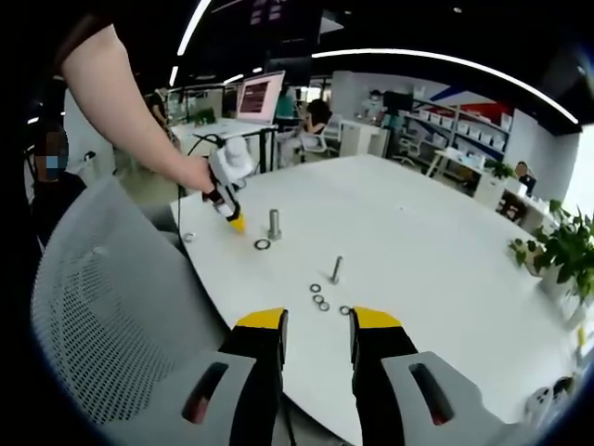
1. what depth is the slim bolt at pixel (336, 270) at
Roughly 31.8 cm.
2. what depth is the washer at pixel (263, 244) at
Roughly 40.1 cm.
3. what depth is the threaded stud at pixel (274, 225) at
Roughly 40.4 cm.
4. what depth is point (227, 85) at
Roughly 387.8 cm.
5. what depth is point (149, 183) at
Roughly 236.4 cm.
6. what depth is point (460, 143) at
Roughly 326.5 cm.
